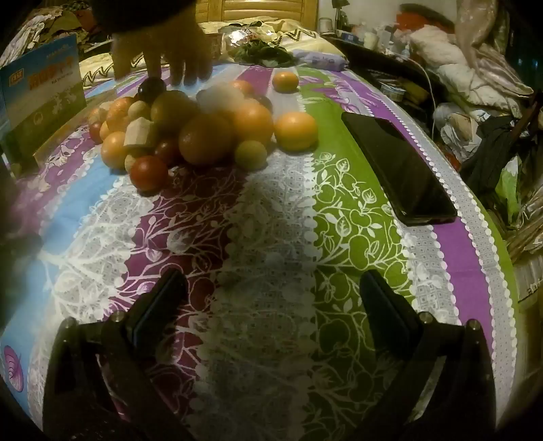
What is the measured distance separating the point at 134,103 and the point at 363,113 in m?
0.269

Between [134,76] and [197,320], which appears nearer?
[197,320]

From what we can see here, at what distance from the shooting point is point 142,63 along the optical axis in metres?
0.468

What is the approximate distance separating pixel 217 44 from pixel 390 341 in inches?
25.42

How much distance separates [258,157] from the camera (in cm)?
15.1

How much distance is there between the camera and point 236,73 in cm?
35.6

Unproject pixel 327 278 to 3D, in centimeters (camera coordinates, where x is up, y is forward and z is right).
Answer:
(-3.3, 10.2, 3.1)

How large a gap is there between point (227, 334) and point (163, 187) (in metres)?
0.114

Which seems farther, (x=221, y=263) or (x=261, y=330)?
(x=221, y=263)

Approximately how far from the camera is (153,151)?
0.479ft

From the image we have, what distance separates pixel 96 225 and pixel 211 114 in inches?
4.81

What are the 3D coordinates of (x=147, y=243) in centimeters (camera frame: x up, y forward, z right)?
(-1.7, 11.0, -7.2)

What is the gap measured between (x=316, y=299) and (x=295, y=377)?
0.040 meters

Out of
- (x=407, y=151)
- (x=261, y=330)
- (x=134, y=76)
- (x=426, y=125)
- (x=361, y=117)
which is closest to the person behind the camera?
(x=261, y=330)

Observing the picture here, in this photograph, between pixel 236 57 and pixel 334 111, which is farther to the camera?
pixel 236 57

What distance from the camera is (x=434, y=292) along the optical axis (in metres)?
0.091

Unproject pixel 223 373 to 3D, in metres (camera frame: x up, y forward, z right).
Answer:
(-0.068, 0.070, -0.019)

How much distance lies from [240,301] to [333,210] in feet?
0.258

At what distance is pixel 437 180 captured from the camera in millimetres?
155

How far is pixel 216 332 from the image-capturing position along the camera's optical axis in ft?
0.274

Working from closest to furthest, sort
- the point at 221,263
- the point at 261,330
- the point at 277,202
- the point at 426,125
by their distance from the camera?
the point at 261,330
the point at 221,263
the point at 277,202
the point at 426,125

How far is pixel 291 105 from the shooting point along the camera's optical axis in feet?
0.785

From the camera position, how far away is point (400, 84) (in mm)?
835
